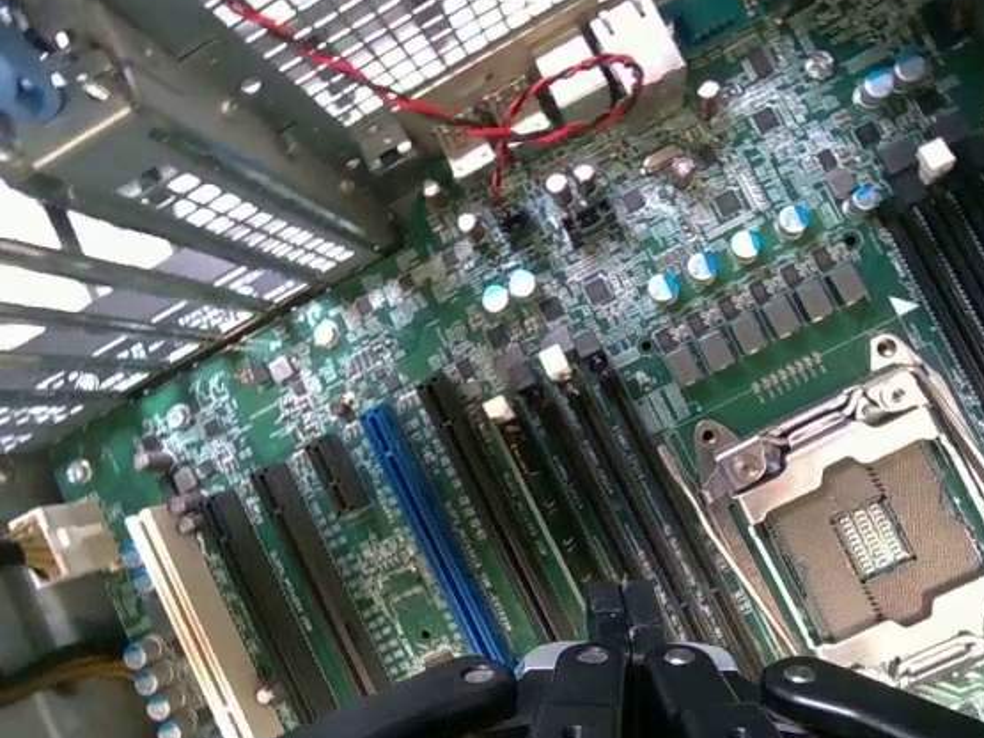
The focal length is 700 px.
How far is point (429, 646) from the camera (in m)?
0.22
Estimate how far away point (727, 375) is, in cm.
20.5
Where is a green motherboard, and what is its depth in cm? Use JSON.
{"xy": [786, 139], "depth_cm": 20.3}
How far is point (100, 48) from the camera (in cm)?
11.0
